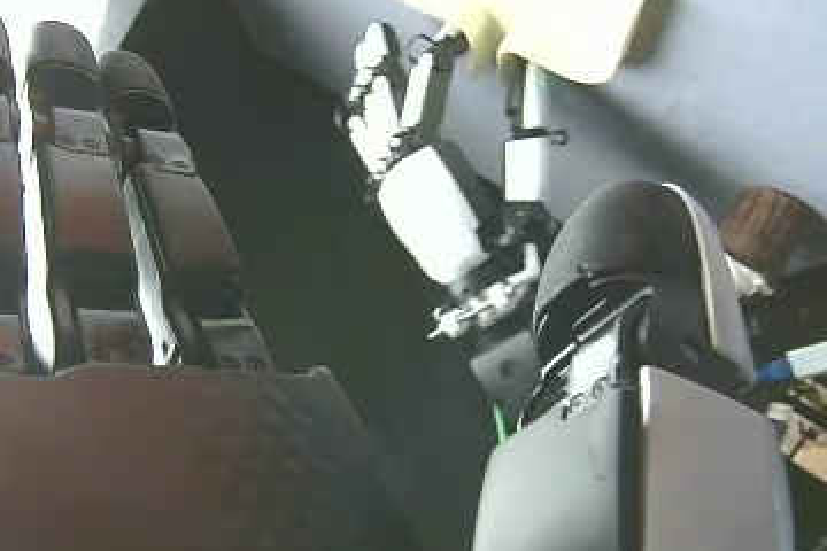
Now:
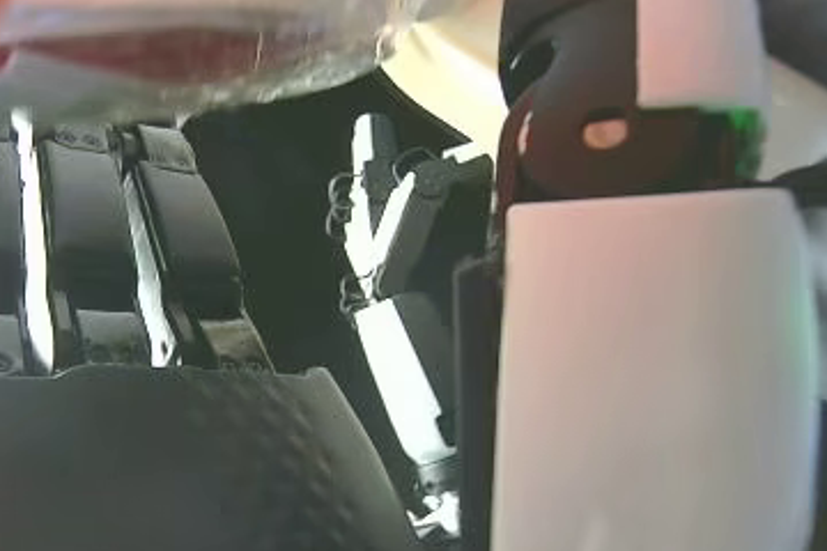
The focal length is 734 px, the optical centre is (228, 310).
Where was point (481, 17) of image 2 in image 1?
out of view
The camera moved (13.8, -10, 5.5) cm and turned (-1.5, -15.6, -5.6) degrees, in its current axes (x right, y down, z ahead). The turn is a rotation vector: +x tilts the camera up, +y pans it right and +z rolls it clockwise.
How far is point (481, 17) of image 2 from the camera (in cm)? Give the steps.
Match in image 1: out of view, so can't triangulate
Depth ≈ 15.8 cm
